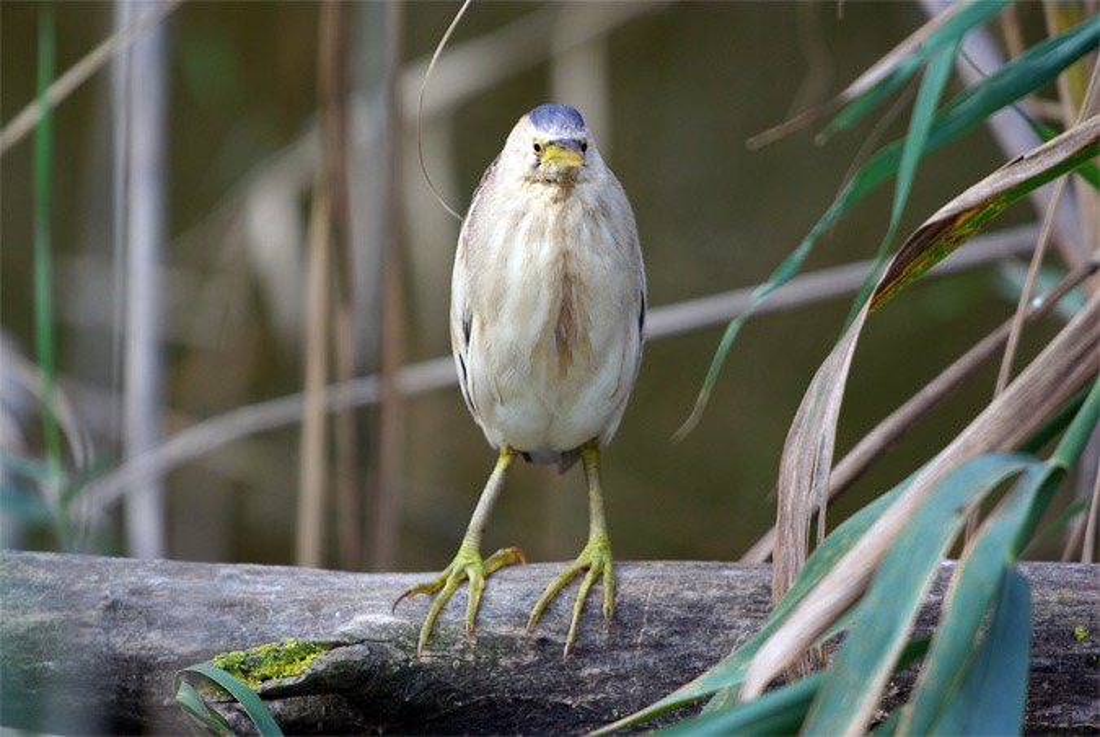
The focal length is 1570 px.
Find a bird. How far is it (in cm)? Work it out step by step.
Location: (545, 339)
Endpoints: (530, 633), (559, 105)
Apparent size = sqrt((559 - 530)^2 + (633 - 105)^2) = 529 px
True size ≈ 23.0 cm
Depth = focal length * true size / apparent size = 1570 * 23.0 / 529 = 68.3 cm
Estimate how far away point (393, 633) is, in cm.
62.0
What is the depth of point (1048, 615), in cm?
58.7
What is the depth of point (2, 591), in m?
0.636
